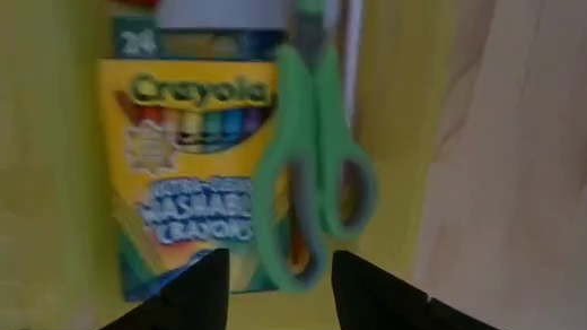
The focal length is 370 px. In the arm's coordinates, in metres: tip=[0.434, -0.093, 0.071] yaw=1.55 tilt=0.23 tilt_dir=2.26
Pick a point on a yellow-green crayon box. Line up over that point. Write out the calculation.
Yellow-green crayon box: at (190, 170)
Where the gripper would land: (258, 230)
Error right in the image ≈ -0.028 m
Error up in the image ≈ 0.026 m
Image right, in the arm's axes = (cos(yaw), sin(yaw)) = (cos(1.55), sin(1.55)) = (0.021, 1.000)
Image up, in the arm's axes = (-sin(yaw), cos(yaw)) = (-1.000, 0.021)
Move = error right × image right + error up × image up = -0.028 × (0.021, 1.000) + 0.026 × (-1.000, 0.021) = (-0.027, -0.027) m
Target = tip + move = (0.434, -0.093) + (-0.027, -0.027) = (0.407, -0.120) m
Distance to move = √((-0.027)² + (-0.027)²) = 0.038 m
Lined up already (within 0.02 m)? 0.038 ≥ 0.02, so no
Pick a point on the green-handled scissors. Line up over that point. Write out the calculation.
Green-handled scissors: at (313, 193)
Where the gripper would land: (258, 230)
Error right in the image ≈ 0.025 m
Error up in the image ≈ 0.015 m
Image right, in the arm's axes = (cos(yaw), sin(yaw)) = (cos(1.55), sin(1.55)) = (0.021, 1.000)
Image up, in the arm's axes = (-sin(yaw), cos(yaw)) = (-1.000, 0.021)
Move = error right × image right + error up × image up = 0.025 × (0.021, 1.000) + 0.015 × (-1.000, 0.021) = (-0.014, 0.025) m
Target = tip + move = (0.434, -0.093) + (-0.014, 0.025) = (0.420, -0.068) m
Distance to move = √((-0.014)² + 0.025²) = 0.029 m
Lined up already (within 0.02 m)? 0.029 ≥ 0.02, so no
